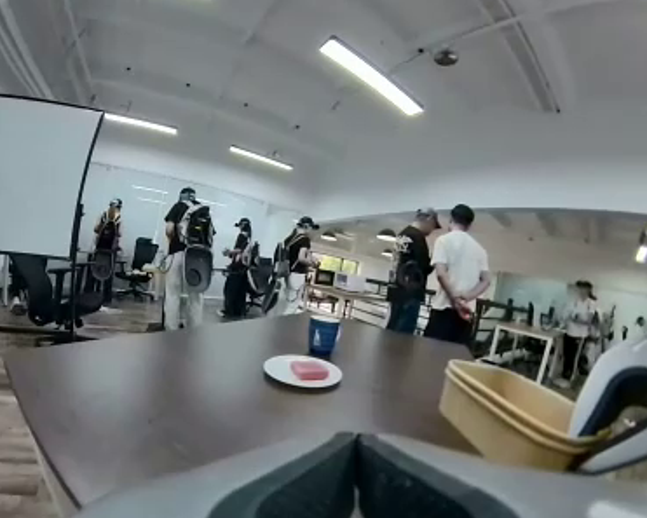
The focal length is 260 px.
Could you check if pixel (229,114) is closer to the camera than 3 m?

nope

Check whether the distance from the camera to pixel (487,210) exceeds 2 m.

yep

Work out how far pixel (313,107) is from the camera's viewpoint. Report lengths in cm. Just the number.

445.5

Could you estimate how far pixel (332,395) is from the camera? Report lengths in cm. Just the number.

42.2

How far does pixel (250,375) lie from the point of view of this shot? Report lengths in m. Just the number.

0.452

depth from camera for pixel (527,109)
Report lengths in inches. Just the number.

111.6

